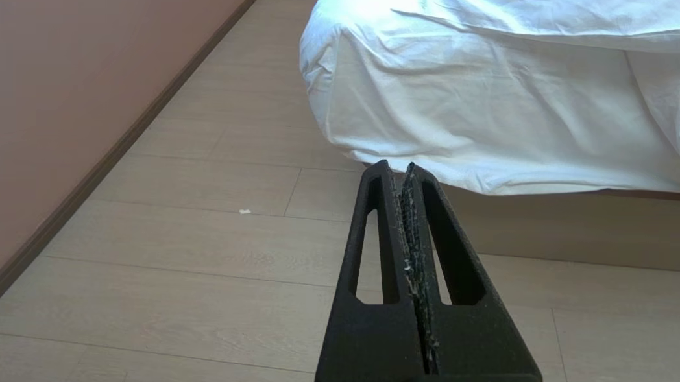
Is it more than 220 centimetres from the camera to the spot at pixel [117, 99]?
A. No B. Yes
A

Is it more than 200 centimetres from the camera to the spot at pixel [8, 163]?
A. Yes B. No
B

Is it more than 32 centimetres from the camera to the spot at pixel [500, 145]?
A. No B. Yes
B

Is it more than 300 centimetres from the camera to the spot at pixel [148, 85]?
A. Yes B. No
B

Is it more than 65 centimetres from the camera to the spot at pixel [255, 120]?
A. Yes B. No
A

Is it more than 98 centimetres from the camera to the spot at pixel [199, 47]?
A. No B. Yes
B

